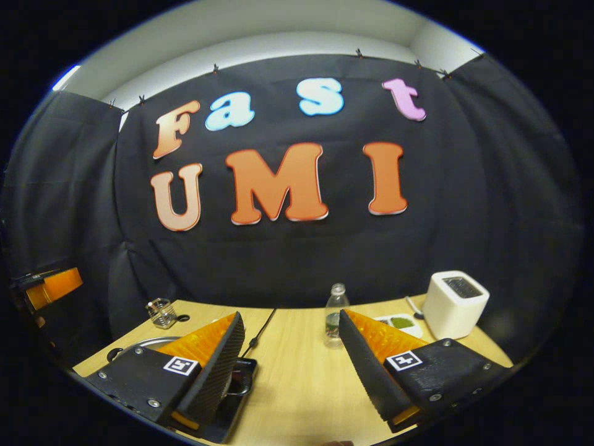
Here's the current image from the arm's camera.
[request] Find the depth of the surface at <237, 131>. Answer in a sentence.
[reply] The surface at <237, 131> is at a depth of 0.694 metres.
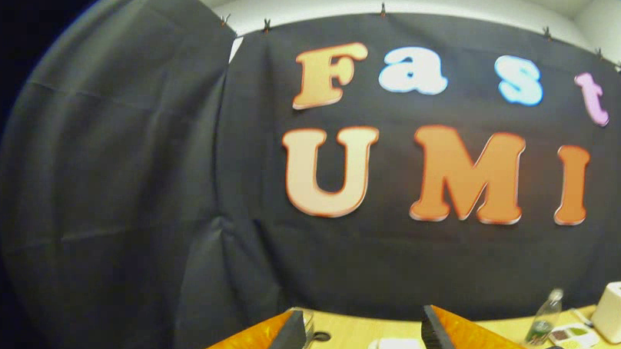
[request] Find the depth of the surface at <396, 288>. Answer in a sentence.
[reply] The surface at <396, 288> is at a depth of 0.652 metres.
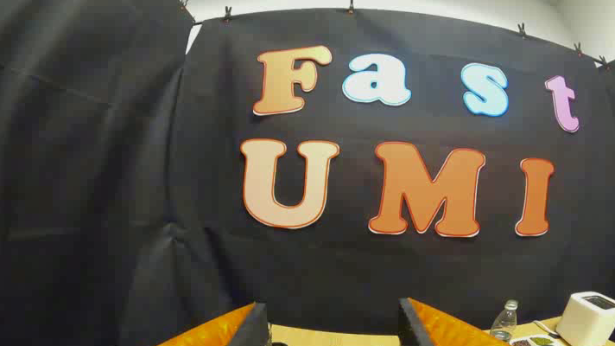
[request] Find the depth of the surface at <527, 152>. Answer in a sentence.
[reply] The surface at <527, 152> is at a depth of 0.739 metres.
